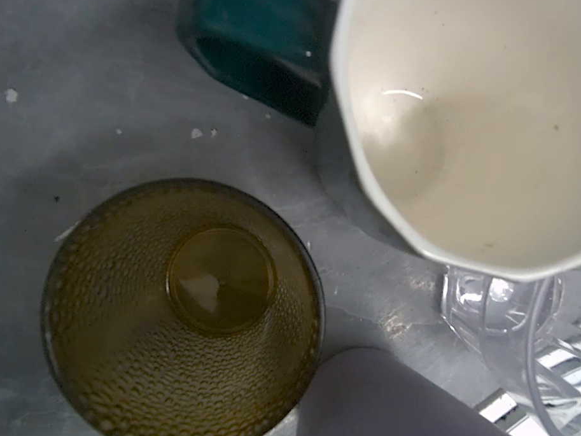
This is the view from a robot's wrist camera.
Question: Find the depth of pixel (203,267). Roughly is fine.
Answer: Approx. 196 mm

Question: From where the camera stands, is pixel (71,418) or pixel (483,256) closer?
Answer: Pixel (483,256)

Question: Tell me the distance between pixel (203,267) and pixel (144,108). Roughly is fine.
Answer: Approx. 66 mm

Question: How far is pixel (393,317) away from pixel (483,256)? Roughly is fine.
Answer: Approx. 112 mm

